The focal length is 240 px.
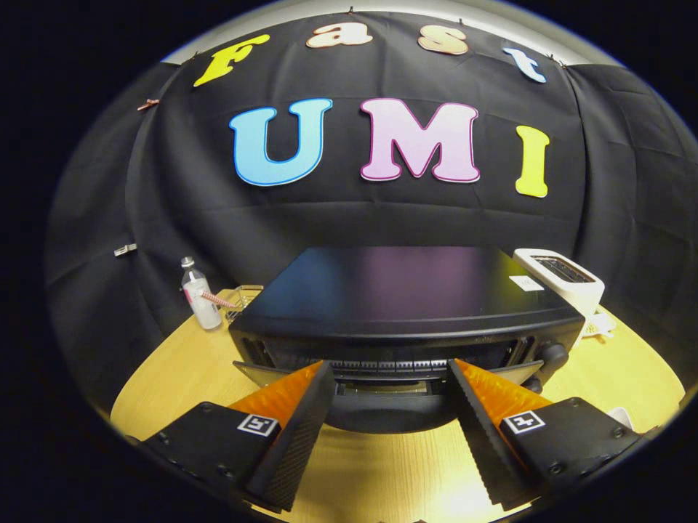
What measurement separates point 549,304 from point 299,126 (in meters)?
0.702

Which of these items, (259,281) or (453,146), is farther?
(259,281)

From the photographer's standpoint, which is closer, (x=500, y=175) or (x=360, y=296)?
(x=360, y=296)

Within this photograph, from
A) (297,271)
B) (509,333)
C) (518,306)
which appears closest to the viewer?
(509,333)

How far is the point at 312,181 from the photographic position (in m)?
0.614

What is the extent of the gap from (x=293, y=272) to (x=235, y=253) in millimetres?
481

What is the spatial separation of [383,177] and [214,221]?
51.3cm

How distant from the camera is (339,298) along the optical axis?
0.705ft

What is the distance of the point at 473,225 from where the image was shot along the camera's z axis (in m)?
0.633

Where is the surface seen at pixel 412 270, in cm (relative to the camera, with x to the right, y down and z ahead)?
(7.1, 1.1, 26.0)

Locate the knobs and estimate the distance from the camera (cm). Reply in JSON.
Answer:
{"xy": [555, 357], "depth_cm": 13.3}

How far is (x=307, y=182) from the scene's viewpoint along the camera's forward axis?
24.24 inches

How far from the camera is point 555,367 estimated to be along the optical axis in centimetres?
13.5

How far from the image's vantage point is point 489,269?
245 mm

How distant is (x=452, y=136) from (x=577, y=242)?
0.728 meters

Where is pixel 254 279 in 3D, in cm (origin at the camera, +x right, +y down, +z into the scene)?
(-29.5, 6.0, 70.1)

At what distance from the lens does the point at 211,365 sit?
35.1 cm

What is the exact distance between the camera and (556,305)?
15.4cm

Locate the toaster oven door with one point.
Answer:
[381,407]
